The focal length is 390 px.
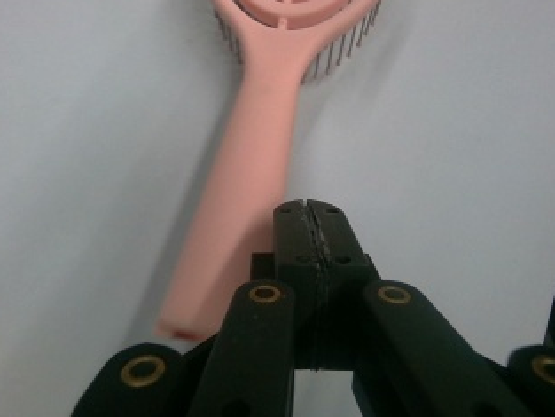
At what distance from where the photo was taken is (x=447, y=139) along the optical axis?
16.0cm

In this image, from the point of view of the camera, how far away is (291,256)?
0.263 feet

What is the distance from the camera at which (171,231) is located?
0.139 m

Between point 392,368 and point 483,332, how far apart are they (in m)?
0.100

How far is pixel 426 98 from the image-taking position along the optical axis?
0.540ft

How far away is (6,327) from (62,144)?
6.7 centimetres

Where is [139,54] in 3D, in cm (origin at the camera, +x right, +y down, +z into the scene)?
(-5.8, -6.4, 15.9)

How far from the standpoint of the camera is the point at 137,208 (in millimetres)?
141

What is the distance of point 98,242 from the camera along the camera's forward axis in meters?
0.136

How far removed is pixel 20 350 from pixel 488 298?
0.537 ft

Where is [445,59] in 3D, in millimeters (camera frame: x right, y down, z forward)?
(75, -66, 171)

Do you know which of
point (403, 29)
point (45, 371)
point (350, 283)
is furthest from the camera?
point (403, 29)

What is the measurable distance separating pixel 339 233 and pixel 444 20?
142 millimetres

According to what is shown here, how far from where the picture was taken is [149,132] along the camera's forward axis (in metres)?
0.150

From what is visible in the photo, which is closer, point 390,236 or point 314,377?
point 314,377

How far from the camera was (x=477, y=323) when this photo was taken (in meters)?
0.140

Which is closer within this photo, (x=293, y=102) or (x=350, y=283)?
(x=350, y=283)

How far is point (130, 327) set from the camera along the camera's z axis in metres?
0.129

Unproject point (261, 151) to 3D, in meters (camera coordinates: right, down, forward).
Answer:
(-0.005, -0.017, 0.118)

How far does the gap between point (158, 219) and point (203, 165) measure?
1.03 inches

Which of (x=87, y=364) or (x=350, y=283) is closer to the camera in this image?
(x=350, y=283)

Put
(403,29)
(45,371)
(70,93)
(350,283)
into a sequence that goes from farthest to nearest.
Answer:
(403,29) → (70,93) → (45,371) → (350,283)

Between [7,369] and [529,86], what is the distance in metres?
0.231
